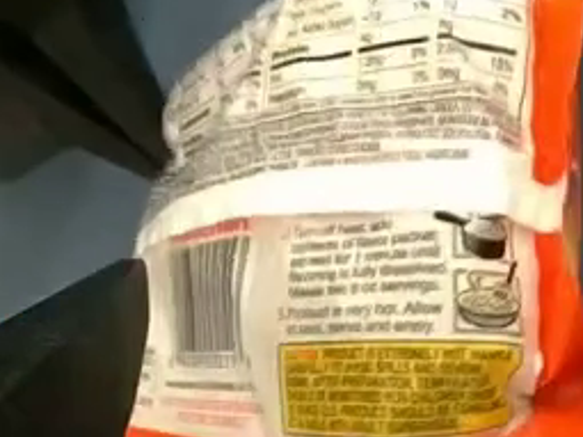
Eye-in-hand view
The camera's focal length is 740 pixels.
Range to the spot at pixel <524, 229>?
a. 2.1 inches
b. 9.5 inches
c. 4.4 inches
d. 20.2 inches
c
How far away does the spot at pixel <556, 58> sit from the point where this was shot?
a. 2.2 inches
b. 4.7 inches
b
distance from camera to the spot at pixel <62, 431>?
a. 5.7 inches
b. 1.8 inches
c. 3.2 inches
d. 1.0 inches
c
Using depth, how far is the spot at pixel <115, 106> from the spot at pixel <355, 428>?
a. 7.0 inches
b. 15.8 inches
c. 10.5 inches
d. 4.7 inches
d
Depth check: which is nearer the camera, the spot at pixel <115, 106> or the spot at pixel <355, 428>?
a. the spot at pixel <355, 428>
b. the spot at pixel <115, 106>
a
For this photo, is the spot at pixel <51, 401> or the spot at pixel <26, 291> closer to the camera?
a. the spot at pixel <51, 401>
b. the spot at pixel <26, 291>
a
